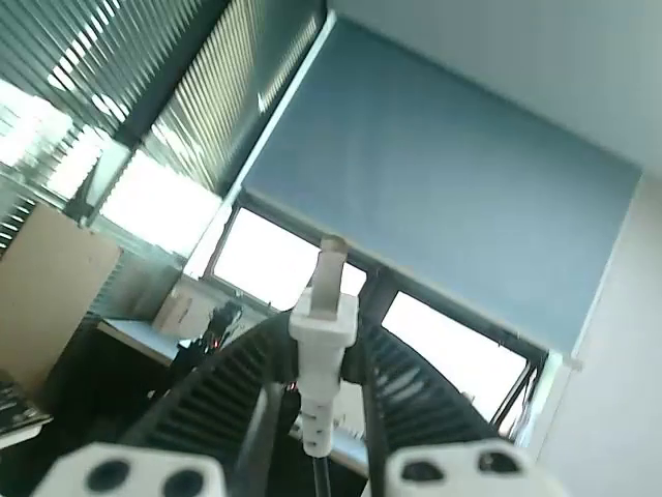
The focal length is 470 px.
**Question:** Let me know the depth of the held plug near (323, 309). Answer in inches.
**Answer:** From the lens, the held plug near (323, 309) is about 4.8 in away.

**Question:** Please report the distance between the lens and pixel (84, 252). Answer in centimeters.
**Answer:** The estimated depth of pixel (84, 252) from the camera is 114.5 cm.

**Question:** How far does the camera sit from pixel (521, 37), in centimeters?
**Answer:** Along the camera's viewing axis, pixel (521, 37) is 149.3 cm out.

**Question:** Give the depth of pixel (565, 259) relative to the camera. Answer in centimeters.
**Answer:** Along the camera's viewing axis, pixel (565, 259) is 172.9 cm out.

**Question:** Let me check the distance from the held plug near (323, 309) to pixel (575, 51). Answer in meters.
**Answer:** distance from the held plug near (323, 309) to pixel (575, 51) is roughly 1.637 m

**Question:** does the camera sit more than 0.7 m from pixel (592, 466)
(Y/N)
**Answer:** Y.

